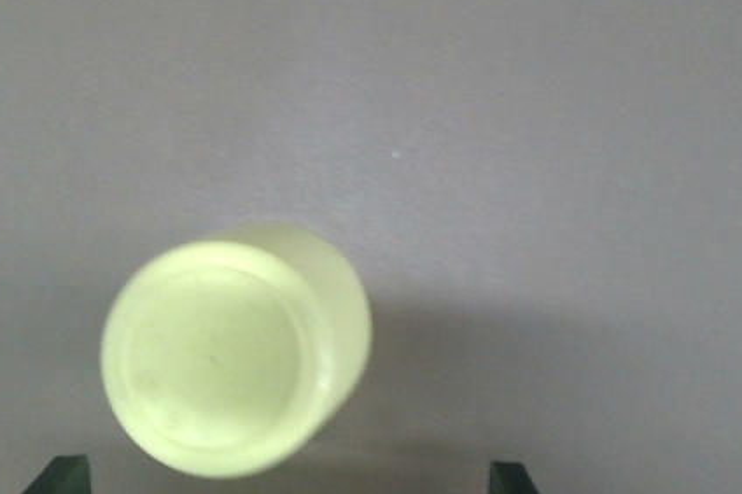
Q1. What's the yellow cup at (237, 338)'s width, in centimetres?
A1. 5 cm

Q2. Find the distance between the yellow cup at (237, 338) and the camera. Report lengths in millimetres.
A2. 155 mm

